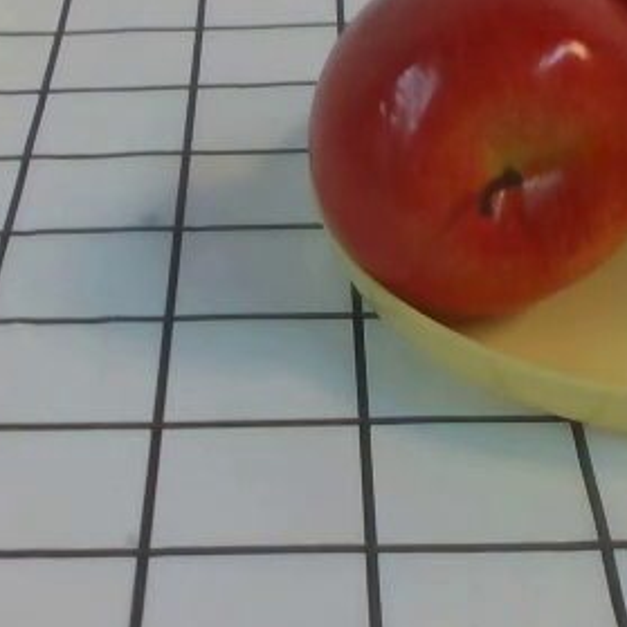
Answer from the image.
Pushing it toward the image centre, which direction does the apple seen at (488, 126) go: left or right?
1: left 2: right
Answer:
1
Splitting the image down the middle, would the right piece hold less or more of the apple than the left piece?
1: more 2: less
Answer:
1
